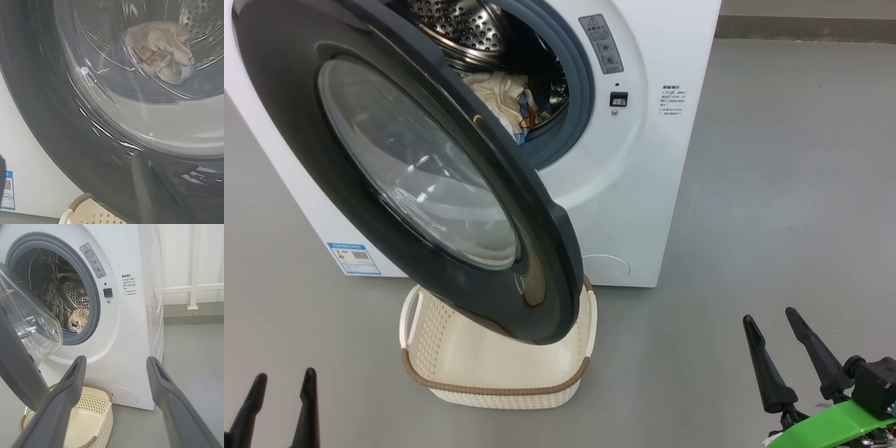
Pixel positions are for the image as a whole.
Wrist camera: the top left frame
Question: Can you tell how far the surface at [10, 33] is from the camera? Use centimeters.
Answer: 43.7cm

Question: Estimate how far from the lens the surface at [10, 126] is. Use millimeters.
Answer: 566mm

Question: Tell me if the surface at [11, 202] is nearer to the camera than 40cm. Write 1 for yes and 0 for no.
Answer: 0

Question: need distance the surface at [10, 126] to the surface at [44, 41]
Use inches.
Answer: 7.5in

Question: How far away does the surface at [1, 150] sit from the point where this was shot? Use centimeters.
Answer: 58.9cm

